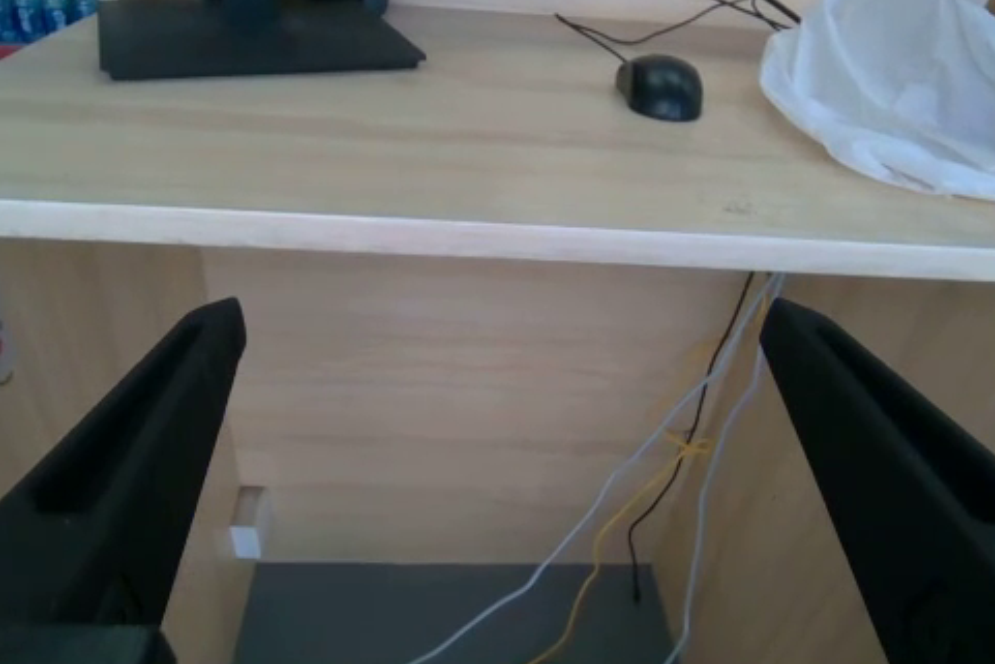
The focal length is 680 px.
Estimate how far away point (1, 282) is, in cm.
45.6
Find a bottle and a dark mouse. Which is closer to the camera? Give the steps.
Bottle: at (29, 7), depth ≈ 151.7 cm
Dark mouse: at (658, 83), depth ≈ 44.8 cm
Compare the depths: 44.8 < 151.7
Answer: dark mouse
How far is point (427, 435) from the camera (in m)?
1.045
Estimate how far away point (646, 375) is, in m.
0.970
